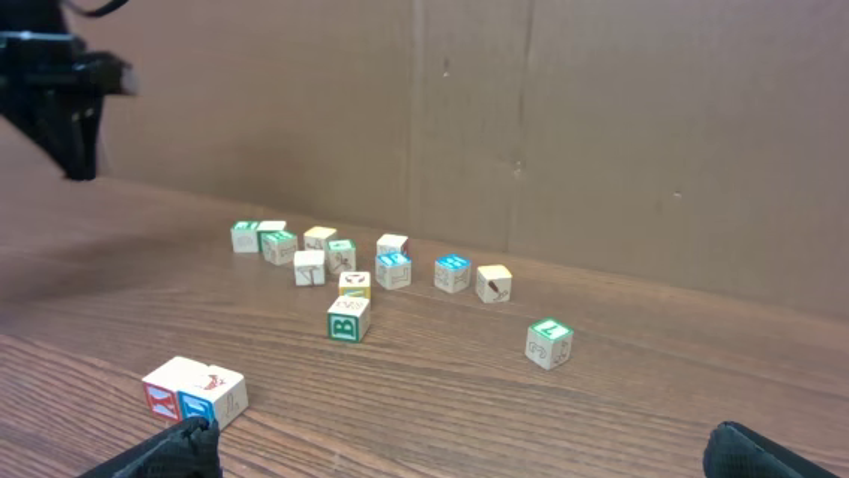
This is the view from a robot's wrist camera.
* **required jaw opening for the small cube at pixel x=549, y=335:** 3.9 cm
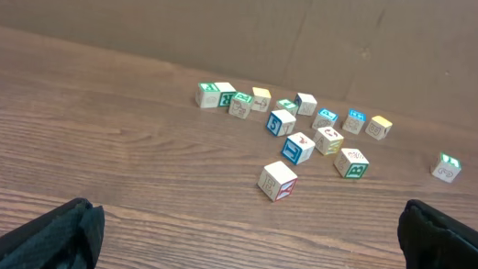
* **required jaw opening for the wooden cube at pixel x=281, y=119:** 4.0 cm
